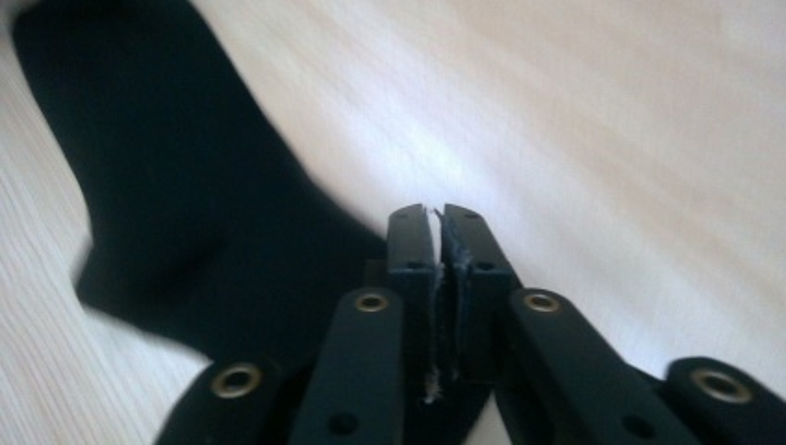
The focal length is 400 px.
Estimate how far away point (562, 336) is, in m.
0.062
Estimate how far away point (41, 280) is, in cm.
15.2
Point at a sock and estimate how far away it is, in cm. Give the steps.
Pixel: (195, 214)
Edge pixels: (93, 247), (260, 112)
Apparent size = sqrt((260 - 93)^2 + (247 - 112)^2) = 215 px
True size: about 8.6 cm
Distance from the camera = focal length * true size / apparent size = 400 * 8.6 / 215 = 16.0 cm
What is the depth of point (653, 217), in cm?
15.8
